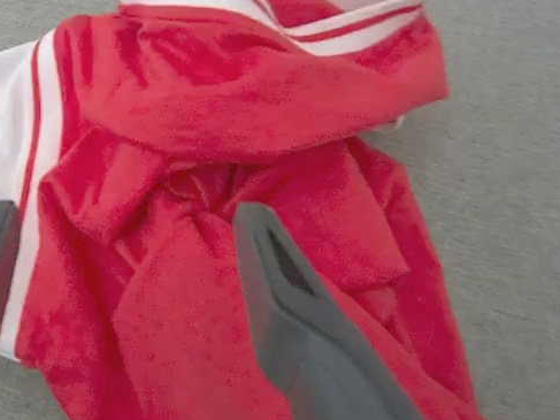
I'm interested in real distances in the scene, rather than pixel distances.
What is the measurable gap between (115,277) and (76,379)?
0.038m

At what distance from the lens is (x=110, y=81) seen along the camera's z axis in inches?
8.39

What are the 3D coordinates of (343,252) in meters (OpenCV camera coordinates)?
(0.020, 0.014, 0.208)

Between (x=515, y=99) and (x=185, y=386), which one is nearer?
(x=185, y=386)

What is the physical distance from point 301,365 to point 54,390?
0.145 metres

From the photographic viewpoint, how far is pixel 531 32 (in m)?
0.345

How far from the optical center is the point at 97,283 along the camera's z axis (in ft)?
0.686

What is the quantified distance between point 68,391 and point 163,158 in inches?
3.48

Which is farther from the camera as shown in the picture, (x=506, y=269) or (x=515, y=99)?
(x=515, y=99)

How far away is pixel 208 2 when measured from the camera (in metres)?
0.207

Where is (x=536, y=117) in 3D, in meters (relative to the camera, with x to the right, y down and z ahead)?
(0.121, -0.046, 0.313)

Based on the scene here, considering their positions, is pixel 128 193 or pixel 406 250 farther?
pixel 406 250

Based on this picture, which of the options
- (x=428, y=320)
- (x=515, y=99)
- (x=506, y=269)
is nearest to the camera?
(x=428, y=320)

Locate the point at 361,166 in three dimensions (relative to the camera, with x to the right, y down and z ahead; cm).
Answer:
(3.1, -1.8, 24.8)

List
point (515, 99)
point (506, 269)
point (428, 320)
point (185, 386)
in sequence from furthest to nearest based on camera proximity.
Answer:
point (515, 99) > point (506, 269) > point (428, 320) > point (185, 386)

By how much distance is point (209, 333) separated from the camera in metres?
0.189

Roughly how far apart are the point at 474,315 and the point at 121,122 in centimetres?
16.1

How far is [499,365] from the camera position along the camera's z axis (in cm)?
25.2

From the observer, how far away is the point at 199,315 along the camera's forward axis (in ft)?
0.623

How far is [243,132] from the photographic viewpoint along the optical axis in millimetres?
192

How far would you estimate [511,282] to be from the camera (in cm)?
26.9

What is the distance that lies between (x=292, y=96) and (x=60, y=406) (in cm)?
14.3

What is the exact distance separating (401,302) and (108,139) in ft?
0.403
